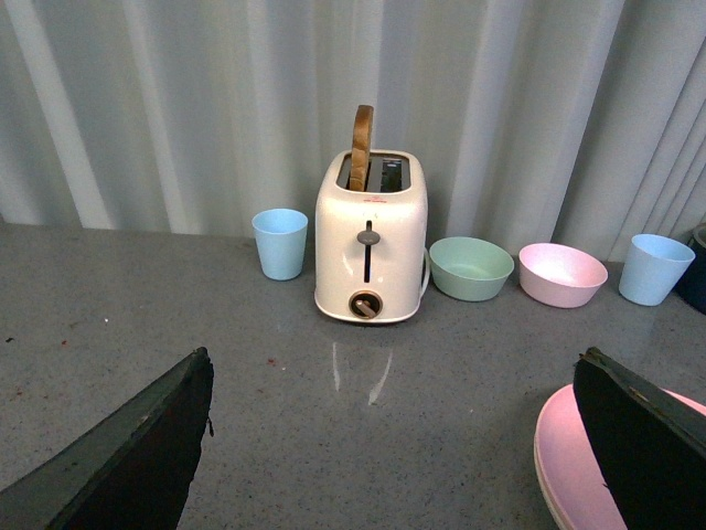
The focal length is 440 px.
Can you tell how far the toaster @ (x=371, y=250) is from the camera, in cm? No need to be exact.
49 centimetres.
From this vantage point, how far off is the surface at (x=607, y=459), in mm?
89 millimetres.
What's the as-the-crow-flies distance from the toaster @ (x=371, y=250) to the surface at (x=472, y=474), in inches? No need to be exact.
10 inches.
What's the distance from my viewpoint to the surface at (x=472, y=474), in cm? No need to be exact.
39 centimetres.
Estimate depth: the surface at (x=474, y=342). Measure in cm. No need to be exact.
55 centimetres.
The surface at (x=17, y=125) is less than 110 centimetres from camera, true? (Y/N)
Y.
